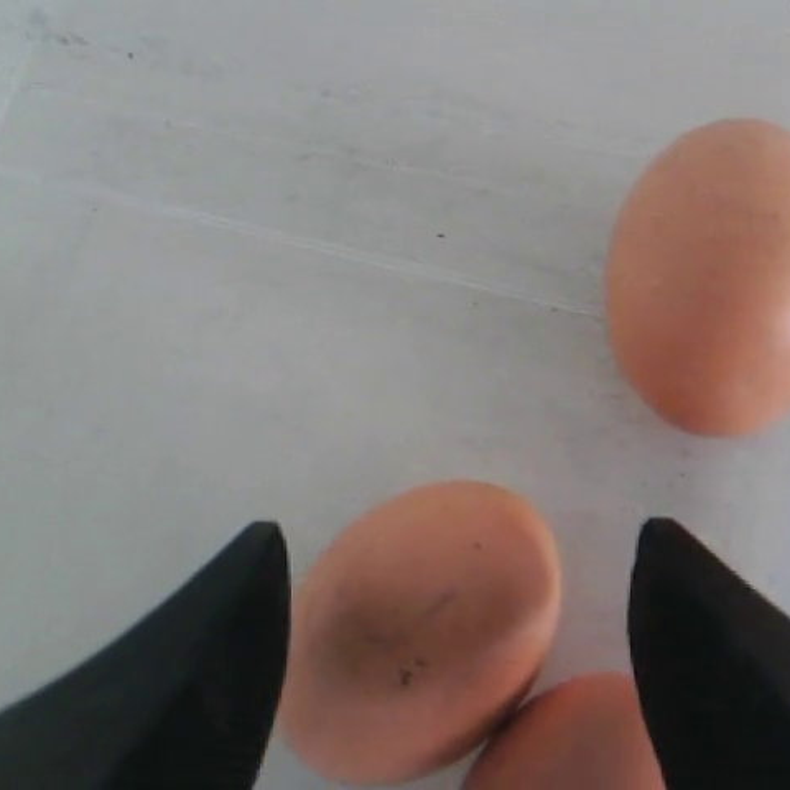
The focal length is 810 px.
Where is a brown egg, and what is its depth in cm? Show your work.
Pixel: (731, 295)
Edges: (731, 120), (731, 435)
Size in pixels = 435 − 120 = 315 px
Real size ≈ 5.7 cm
Distance from the camera = focal length × real size / size in pixels = 810 × 5.7 / 315 = 14.7 cm
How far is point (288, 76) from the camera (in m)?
0.214
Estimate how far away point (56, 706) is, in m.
0.071
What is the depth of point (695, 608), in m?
0.092
